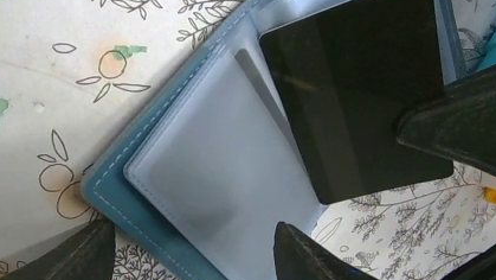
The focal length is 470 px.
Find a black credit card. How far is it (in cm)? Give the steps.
Pixel: (358, 63)
Endpoints: (291, 127), (440, 72)
Size in the image = sqrt((440 - 291)**2 + (127 - 72)**2) = 159 px
Actual size ~ 5.3 cm
Distance from the camera = focal length * actual size / size in the image = 470 * 5.3 / 159 = 15.7 cm
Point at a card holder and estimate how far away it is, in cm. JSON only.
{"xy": [172, 193], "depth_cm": 14.7}
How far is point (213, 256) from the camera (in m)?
0.166
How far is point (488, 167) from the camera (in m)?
0.164
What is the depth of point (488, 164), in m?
0.164
